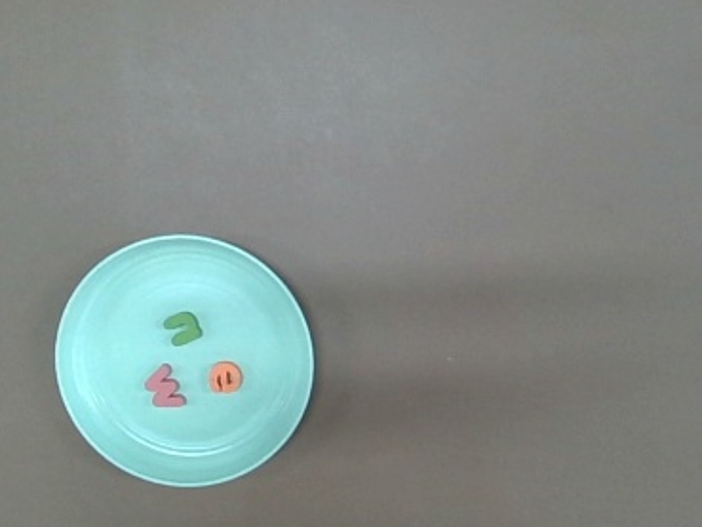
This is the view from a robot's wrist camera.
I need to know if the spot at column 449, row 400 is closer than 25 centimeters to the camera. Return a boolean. False
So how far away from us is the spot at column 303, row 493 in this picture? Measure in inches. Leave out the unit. 23.3
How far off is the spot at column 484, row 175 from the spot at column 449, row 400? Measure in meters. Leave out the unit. 0.177
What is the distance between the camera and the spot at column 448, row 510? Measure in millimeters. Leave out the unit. 594
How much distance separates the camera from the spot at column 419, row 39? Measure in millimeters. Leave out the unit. 554
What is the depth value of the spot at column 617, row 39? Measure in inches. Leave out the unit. 21.9
